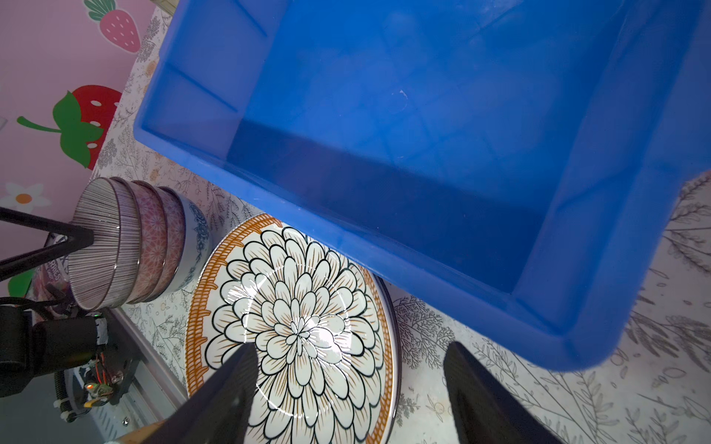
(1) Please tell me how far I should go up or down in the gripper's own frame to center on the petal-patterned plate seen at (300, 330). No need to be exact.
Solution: Down by 10 cm
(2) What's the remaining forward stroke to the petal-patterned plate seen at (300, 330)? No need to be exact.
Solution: About 9 cm
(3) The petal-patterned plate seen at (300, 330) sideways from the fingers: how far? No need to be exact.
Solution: Left by 4 cm
